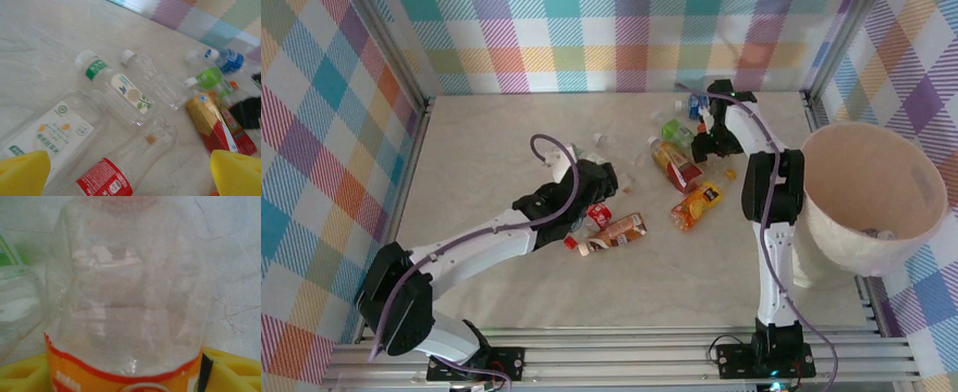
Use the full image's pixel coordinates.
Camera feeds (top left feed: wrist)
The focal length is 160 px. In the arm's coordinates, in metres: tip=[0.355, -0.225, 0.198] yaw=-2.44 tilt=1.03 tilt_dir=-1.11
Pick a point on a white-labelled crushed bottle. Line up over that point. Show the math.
White-labelled crushed bottle: pixel (55, 132)
Where the gripper would land: (91, 175)
Gap right in the picture ≈ -0.050 m
Gap up in the picture ≈ 0.046 m
Picture right, in the arm's axes = (cos(yaw), sin(yaw)) = (cos(-2.44), sin(-2.44)) = (-0.764, -0.645)
Picture up, in the arm's axes = (-sin(yaw), cos(yaw)) = (0.645, -0.764)
Move = gap right * picture right + gap up * picture up = -0.050 * (-0.764, -0.645) + 0.046 * (0.645, -0.764) = (0.068, -0.003) m
Target = tip + move = (0.355, -0.225) + (0.068, -0.003) = (0.423, -0.228) m
Length of the move = sqrt(0.068^2 + (-0.003)^2) = 0.068 m
Lined up to begin with (within 0.02 m)? 0.068 >= 0.02, so no
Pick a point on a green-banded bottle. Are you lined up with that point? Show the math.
Green-banded bottle: pixel (116, 87)
Where the gripper would land: (91, 175)
Gap right in the picture ≈ 0.024 m
Gap up in the picture ≈ 0.125 m
Picture right, in the arm's axes = (cos(yaw), sin(yaw)) = (cos(-2.44), sin(-2.44)) = (-0.764, -0.645)
Picture up, in the arm's axes = (-sin(yaw), cos(yaw)) = (0.645, -0.764)
Move = gap right * picture right + gap up * picture up = 0.024 * (-0.764, -0.645) + 0.125 * (0.645, -0.764) = (0.062, -0.111) m
Target = tip + move = (0.355, -0.225) + (0.062, -0.111) = (0.417, -0.336) m
Length of the move = sqrt(0.062^2 + (-0.111)^2) = 0.127 m
Lined up (within 0.02 m)? 0.127 >= 0.02, so no
